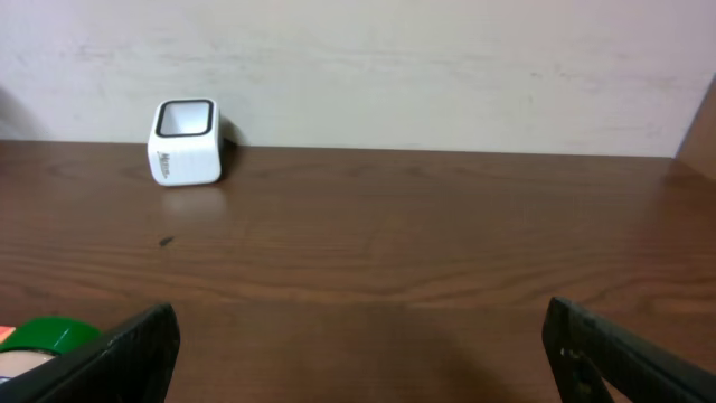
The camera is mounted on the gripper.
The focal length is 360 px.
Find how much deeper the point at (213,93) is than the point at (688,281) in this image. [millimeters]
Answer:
224
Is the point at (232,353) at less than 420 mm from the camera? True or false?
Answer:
true
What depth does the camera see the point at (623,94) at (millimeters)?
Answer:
561
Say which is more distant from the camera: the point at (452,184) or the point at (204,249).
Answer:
point at (452,184)
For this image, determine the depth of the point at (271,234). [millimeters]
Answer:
402
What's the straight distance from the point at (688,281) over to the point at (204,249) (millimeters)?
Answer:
481
